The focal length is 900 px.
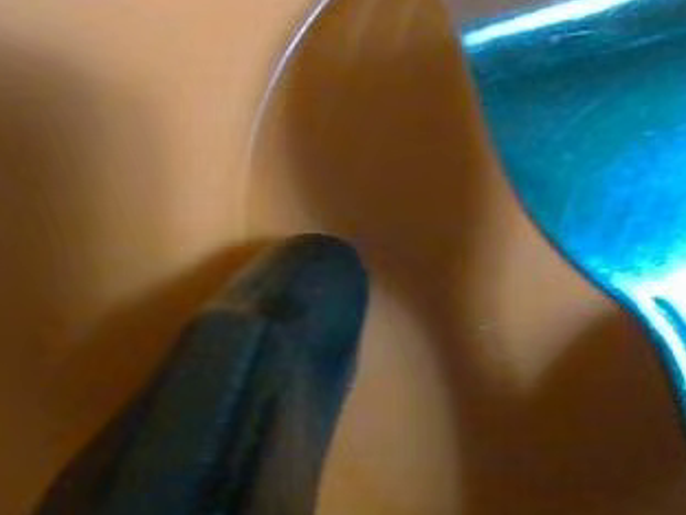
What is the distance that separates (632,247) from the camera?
0.083 m

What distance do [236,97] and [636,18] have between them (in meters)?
0.053

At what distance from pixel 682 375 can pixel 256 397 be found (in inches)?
1.51

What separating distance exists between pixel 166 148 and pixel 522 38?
48mm

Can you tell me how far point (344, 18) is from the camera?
11.7 cm

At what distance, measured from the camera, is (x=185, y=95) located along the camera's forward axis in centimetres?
11.5

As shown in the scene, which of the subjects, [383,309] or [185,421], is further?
[383,309]

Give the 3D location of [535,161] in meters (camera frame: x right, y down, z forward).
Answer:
(0.019, -0.009, 0.087)

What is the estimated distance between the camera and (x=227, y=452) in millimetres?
67

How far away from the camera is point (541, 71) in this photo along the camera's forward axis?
0.087 metres

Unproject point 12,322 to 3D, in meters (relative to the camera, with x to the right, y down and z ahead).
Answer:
(-0.037, 0.007, 0.106)

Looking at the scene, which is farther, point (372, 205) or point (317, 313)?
point (372, 205)

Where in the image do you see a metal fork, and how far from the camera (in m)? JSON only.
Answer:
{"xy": [627, 102], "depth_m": 0.086}

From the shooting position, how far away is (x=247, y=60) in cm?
11.7

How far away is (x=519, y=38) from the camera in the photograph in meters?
0.087

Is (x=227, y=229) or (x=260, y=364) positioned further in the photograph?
(x=227, y=229)

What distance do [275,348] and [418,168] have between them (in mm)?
43

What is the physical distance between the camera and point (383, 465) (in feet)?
0.360
